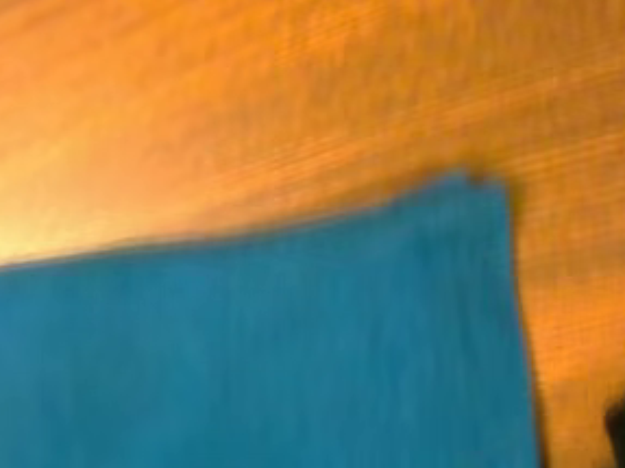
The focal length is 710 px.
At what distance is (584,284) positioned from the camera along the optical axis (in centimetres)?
23.1

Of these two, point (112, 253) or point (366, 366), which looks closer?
point (366, 366)

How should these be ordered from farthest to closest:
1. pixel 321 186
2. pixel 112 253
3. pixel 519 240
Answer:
pixel 112 253 → pixel 321 186 → pixel 519 240

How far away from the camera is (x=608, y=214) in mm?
231

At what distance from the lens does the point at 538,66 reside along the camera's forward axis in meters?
0.241

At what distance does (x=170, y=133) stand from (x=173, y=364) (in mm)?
91

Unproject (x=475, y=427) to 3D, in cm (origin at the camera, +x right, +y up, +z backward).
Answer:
(5.1, -6.2, -23.5)

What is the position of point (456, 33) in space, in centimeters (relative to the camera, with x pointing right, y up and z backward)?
(4.7, 6.7, -25.0)

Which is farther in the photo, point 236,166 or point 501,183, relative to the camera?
point 236,166

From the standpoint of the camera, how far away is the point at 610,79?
0.235 m

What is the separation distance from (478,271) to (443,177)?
3.3 centimetres

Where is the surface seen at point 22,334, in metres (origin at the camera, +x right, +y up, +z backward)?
(-0.124, -0.043, -0.288)

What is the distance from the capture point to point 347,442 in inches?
9.66

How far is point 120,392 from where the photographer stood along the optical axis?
27.2cm

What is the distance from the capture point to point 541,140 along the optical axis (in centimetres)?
23.9

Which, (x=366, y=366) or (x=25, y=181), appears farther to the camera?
(x=25, y=181)

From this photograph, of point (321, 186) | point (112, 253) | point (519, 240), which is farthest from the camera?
point (112, 253)

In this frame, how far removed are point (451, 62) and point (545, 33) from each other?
29mm

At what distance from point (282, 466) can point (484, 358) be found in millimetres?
79

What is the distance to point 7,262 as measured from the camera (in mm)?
294

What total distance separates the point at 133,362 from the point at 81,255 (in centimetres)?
5.0

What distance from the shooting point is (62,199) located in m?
0.289

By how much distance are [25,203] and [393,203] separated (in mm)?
158
